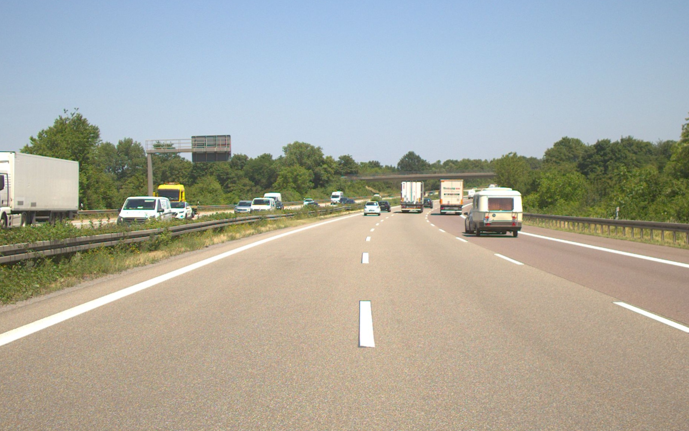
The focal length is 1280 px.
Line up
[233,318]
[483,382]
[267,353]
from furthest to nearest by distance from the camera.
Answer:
[233,318] > [267,353] > [483,382]

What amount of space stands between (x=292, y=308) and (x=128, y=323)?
285cm

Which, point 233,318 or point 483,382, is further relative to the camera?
point 233,318

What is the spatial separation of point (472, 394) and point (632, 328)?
598 centimetres

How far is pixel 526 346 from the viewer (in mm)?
13488

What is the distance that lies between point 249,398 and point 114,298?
33.1ft

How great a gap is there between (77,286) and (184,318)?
7.14m

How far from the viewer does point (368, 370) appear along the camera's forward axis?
11.5 m

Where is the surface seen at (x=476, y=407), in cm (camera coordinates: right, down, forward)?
(97, 140, 944)

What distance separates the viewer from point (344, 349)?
43.2ft

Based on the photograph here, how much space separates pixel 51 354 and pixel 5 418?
144 inches

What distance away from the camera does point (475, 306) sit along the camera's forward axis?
61.1ft

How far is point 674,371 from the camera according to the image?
1161cm

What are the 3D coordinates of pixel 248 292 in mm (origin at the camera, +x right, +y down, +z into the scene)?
(-1548, 1240, 20769)

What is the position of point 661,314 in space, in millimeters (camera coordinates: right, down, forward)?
(4324, 1342, 17462)

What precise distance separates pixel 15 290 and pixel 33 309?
8.24 feet

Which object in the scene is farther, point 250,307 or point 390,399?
point 250,307

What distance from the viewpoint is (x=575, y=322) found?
53.4ft

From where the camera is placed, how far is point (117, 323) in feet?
51.2

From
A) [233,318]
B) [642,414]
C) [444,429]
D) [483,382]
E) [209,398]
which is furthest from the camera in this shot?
[233,318]

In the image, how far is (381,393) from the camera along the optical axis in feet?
33.2

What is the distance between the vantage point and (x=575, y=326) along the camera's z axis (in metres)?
15.7

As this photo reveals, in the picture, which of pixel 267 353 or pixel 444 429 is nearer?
pixel 444 429
